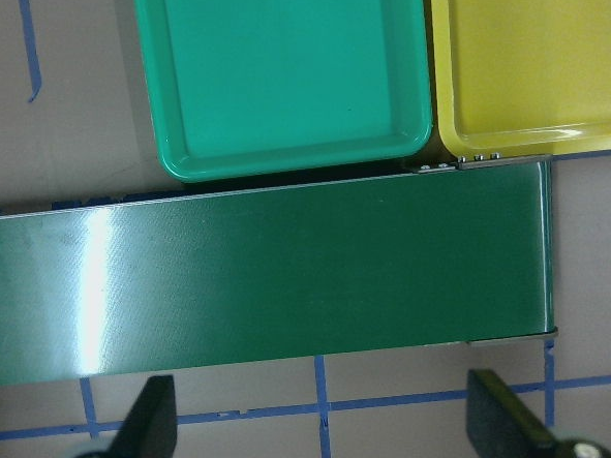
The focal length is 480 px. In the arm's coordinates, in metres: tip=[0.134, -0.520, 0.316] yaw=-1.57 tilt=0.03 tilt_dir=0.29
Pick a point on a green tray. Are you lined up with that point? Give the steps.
Green tray: pixel (285, 65)
Going straight down, the gripper lands at: (299, 254)
Error right in the image: about -0.009 m
Error up in the image: about 0.170 m
Image right, in the arm's axes = (cos(yaw), sin(yaw)) = (cos(-1.57), sin(-1.57)) = (0.001, -1.000)
Image up, in the arm's axes = (-sin(yaw), cos(yaw)) = (1.000, 0.001)
Move = error right * image right + error up * image up = -0.009 * (0.001, -1.000) + 0.170 * (1.000, 0.001) = (0.170, 0.009) m
Target = tip + move = (0.134, -0.520) + (0.170, 0.009) = (0.304, -0.511) m
Length of the move = sqrt(0.170^2 + 0.009^2) = 0.170 m
Lined up (within 0.02 m)? 0.170 >= 0.02, so no
